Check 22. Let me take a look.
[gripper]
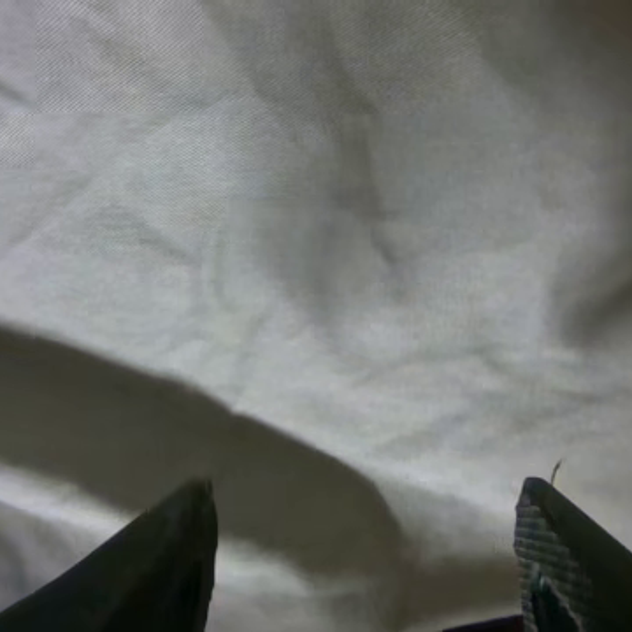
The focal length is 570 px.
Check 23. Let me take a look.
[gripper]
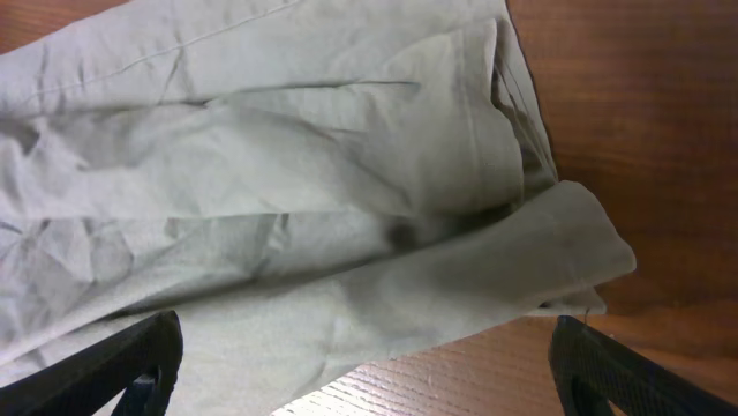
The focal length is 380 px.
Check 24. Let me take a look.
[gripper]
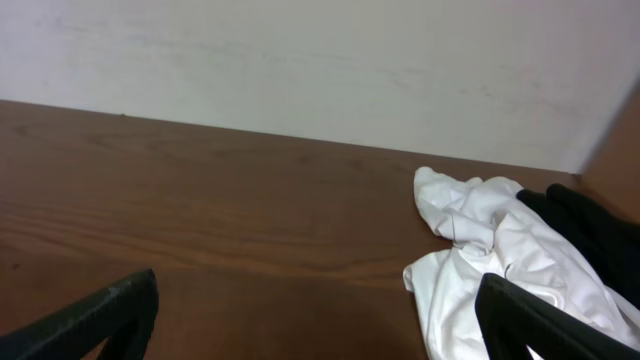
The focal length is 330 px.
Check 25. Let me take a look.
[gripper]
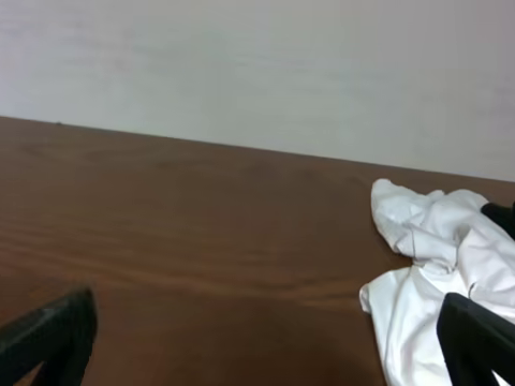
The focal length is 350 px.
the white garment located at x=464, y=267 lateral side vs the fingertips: right
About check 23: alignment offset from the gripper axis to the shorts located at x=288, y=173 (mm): left by 44 and up by 0
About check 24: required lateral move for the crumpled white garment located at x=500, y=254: right
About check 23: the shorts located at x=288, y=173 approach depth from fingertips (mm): 127
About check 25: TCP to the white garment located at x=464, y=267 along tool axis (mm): 215
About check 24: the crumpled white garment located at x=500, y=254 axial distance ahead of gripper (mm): 209
